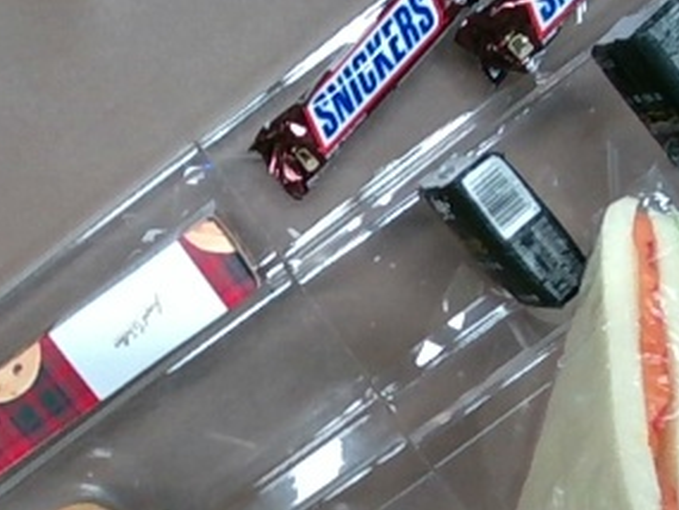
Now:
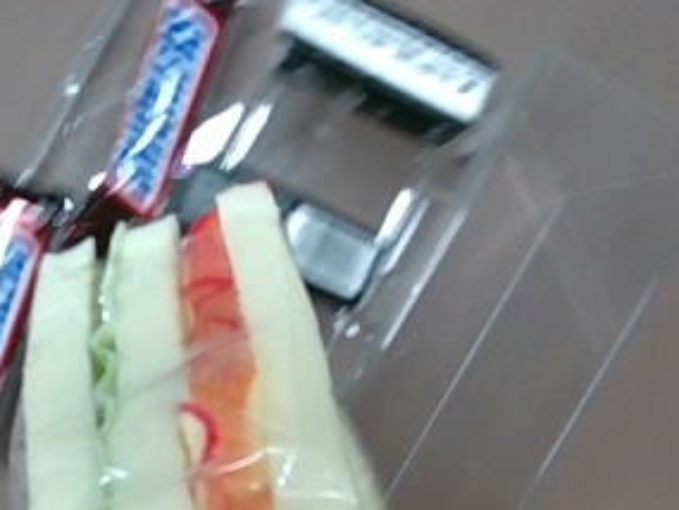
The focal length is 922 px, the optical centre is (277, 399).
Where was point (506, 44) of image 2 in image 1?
out of view
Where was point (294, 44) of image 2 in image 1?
out of view
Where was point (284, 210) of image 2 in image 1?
out of view
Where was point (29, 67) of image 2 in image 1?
out of view
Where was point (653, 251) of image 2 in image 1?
out of view
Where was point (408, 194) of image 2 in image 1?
out of view
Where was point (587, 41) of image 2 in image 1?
out of view
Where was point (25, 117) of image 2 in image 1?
out of view
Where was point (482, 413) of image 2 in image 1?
out of view
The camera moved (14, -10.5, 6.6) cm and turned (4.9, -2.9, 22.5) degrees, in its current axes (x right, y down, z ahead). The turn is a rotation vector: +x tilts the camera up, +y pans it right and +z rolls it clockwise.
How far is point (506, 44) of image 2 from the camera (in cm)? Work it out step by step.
In image 1: out of view, so can't triangulate
Estimated depth ≈ 45.0 cm
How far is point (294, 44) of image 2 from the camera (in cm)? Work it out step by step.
In image 1: out of view, so can't triangulate
Estimated depth ≈ 31.4 cm
